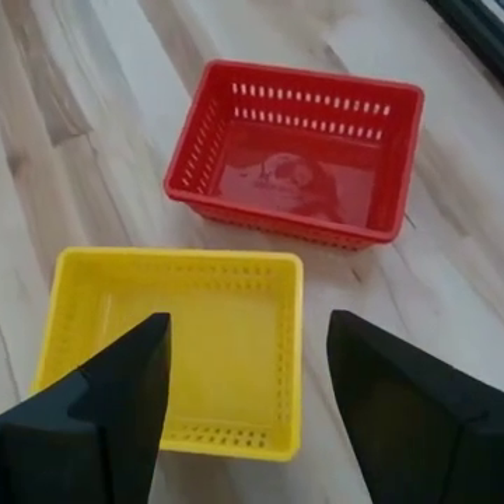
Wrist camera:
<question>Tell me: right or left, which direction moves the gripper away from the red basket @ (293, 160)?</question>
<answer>left</answer>
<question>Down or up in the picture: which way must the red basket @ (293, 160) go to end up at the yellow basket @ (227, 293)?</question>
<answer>down</answer>
